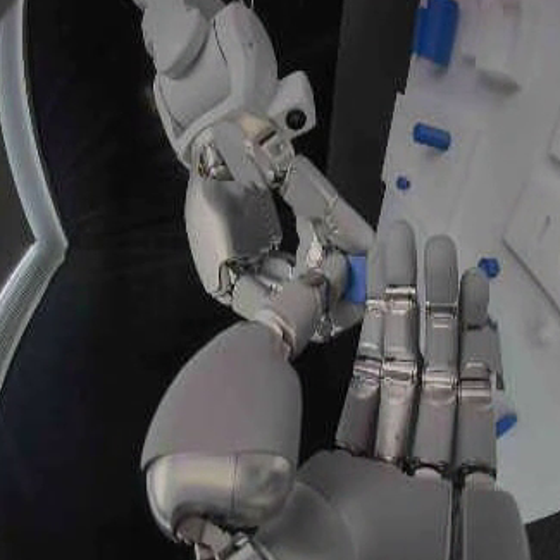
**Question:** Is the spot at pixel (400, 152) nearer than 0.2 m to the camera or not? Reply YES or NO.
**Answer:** NO

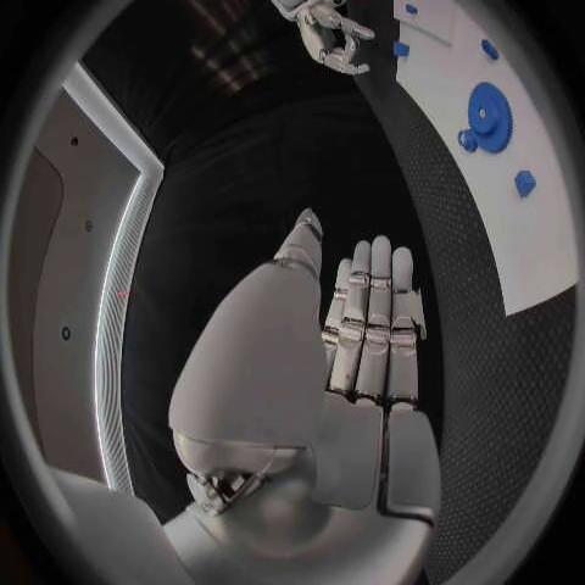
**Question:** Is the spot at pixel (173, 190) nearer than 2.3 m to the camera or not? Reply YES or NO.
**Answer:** YES

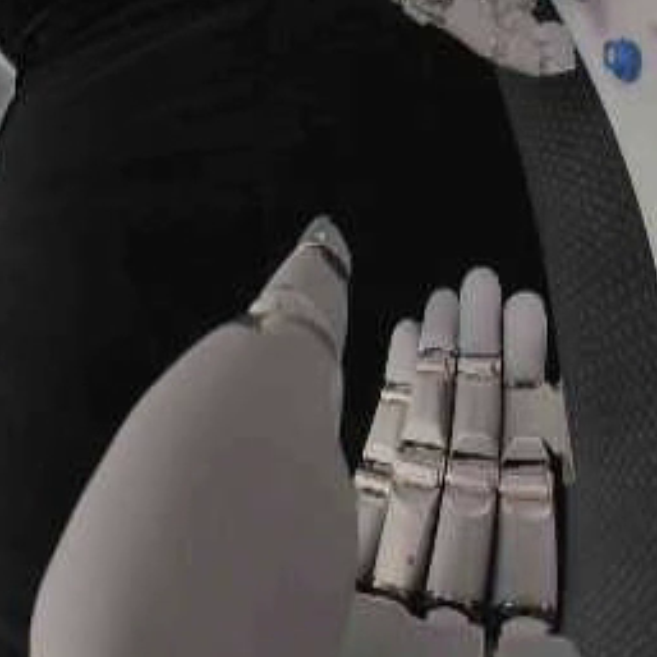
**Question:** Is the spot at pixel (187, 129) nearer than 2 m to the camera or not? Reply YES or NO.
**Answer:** YES

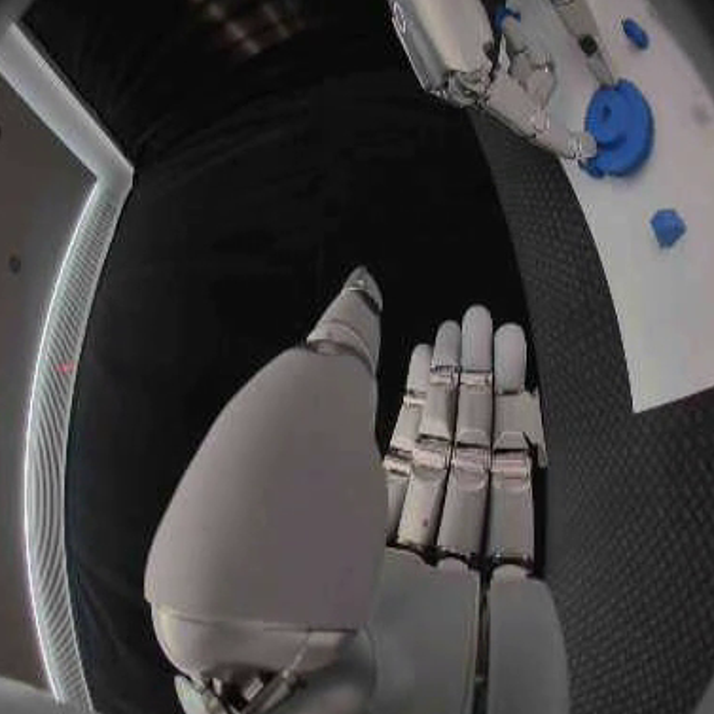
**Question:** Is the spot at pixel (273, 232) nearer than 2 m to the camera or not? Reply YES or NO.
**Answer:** YES

